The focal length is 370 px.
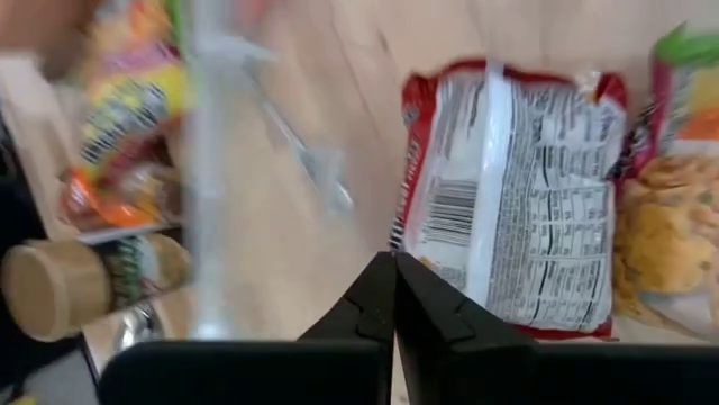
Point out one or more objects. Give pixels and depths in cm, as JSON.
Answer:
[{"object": "red-and-white food packet", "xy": [506, 191], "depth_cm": 15.3}, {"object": "jar", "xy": [79, 282], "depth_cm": 21.1}]

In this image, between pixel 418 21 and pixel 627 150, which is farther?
pixel 418 21

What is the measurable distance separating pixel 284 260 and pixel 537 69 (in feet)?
0.678

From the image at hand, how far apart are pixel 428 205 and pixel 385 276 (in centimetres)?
8.9

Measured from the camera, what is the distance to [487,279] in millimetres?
158

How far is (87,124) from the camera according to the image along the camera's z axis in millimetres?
267

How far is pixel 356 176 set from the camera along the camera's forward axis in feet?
0.797

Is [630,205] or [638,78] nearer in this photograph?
[630,205]

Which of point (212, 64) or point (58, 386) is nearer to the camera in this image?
point (212, 64)

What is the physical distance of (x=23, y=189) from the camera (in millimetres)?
402

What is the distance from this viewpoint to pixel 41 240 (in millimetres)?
406

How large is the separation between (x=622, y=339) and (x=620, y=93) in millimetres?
131

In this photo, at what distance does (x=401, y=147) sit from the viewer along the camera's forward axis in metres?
0.229

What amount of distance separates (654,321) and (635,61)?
0.400ft

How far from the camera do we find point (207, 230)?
0.996 feet

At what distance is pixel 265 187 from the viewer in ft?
0.898

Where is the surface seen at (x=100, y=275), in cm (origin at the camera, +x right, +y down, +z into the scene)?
(-16.0, 4.3, 22.2)

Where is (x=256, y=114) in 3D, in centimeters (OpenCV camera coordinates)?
(-7.7, -6.7, 26.8)
